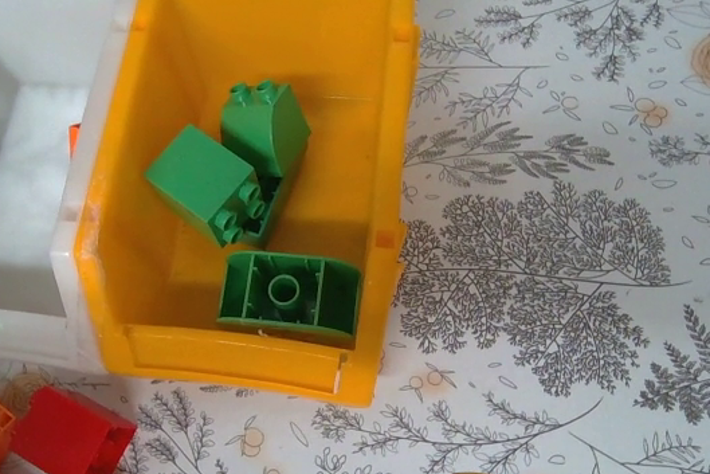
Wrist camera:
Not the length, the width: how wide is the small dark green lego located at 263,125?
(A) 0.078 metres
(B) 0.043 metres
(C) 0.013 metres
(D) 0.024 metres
B
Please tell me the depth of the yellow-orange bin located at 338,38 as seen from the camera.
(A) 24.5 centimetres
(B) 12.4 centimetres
A
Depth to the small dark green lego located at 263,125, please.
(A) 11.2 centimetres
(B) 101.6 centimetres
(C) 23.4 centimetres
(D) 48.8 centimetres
C
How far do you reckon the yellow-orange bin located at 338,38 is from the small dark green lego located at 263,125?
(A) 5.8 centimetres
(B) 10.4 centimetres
A
